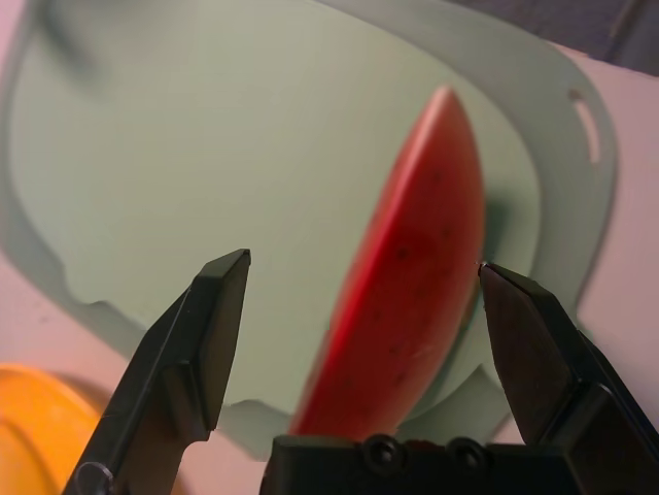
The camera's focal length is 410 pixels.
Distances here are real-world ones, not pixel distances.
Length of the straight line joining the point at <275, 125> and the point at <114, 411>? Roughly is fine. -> Roughly 16 cm.
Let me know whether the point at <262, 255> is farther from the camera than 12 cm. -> yes
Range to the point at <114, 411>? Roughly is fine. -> 7 cm from the camera.
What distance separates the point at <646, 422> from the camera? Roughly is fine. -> 7 cm or so.
